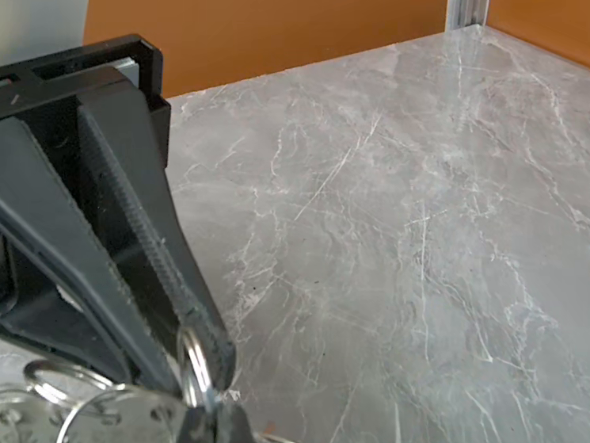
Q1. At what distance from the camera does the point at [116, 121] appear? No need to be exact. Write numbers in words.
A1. One hundred forty-four millimetres

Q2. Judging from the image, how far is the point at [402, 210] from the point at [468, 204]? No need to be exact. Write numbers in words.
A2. Fifty-four millimetres

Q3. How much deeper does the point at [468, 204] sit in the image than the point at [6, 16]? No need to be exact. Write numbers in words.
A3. Three hundred thirty-seven millimetres

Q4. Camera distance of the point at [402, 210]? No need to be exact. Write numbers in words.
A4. Four hundred sixty-three millimetres

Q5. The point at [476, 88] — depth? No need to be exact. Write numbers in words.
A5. Six hundred twenty-eight millimetres

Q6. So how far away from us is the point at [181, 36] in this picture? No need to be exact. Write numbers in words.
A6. Six hundred fifty-six millimetres

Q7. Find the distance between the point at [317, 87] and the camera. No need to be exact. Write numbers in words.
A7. Six hundred forty-two millimetres

